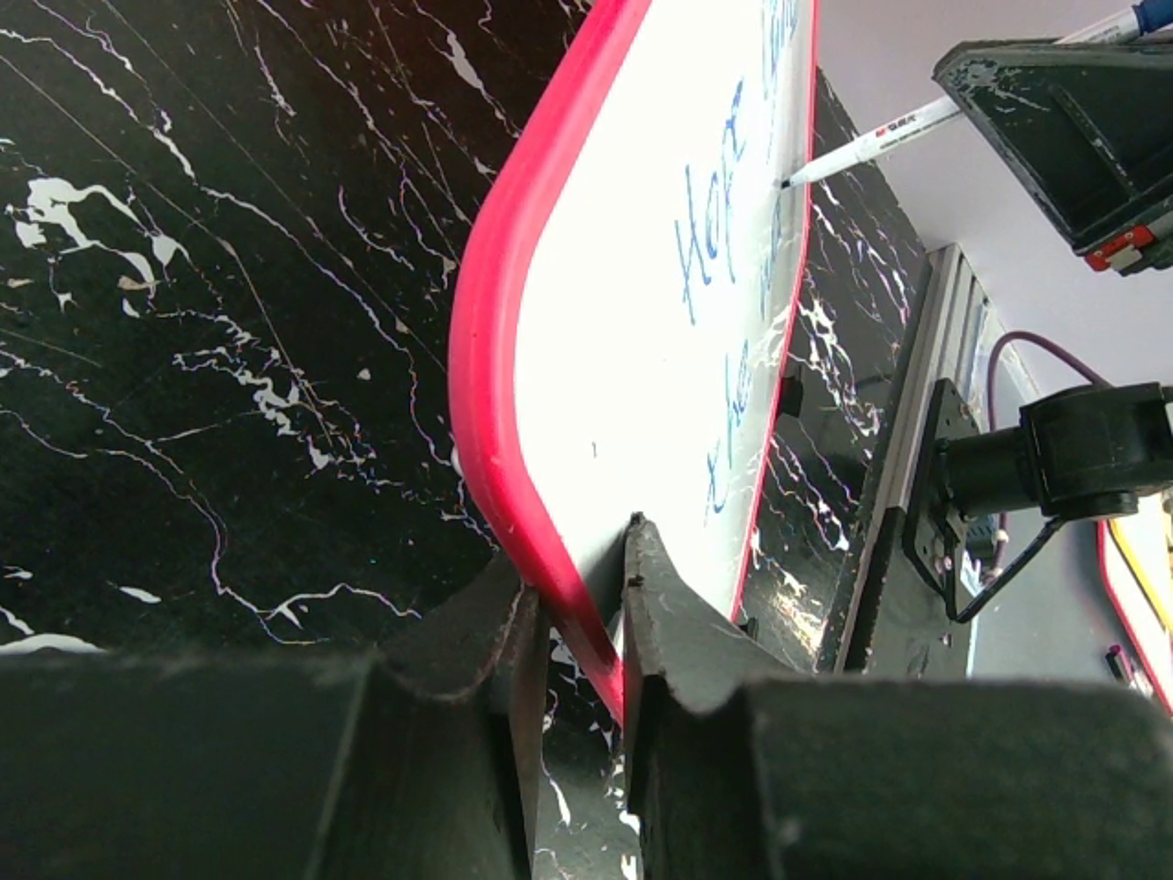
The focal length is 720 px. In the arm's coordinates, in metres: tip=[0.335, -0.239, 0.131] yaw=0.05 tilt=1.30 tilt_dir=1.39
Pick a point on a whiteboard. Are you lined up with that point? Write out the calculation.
Whiteboard: pixel (636, 252)
Where the gripper would land if lowered vertically: (346, 600)
Gap right in the image ≈ -0.019 m (measured in the arm's xy plane; from this camera angle, the point appears right of the landing spot)
Gap up in the image ≈ 0.042 m
Image right, in the arm's axes = (cos(yaw), sin(yaw)) = (cos(0.05), sin(0.05)) = (0.999, 0.050)
Image up, in the arm's axes = (-sin(yaw), cos(yaw)) = (-0.050, 0.999)
Move = gap right · image right + gap up · image up = -0.019 · (0.999, 0.050) + 0.042 · (-0.050, 0.999) = (-0.021, 0.041) m
New position = tip + move = (0.335, -0.239) + (-0.021, 0.041) = (0.314, -0.198) m
Distance to move = √((-0.021)² + 0.041²) = 0.046 m
Lined up (within 0.02 m)? 0.046 ≥ 0.02, so no
